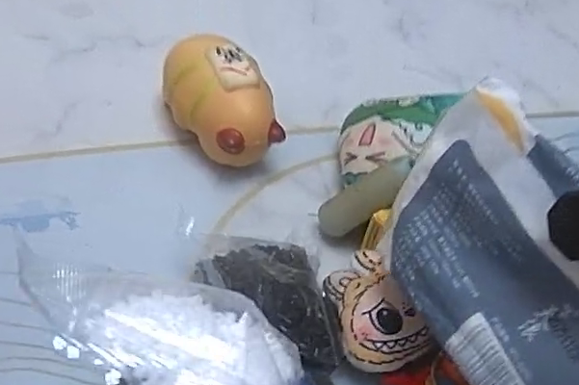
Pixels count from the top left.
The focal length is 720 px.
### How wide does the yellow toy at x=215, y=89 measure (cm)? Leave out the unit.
4.7

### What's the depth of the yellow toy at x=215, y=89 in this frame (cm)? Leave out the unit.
32.7

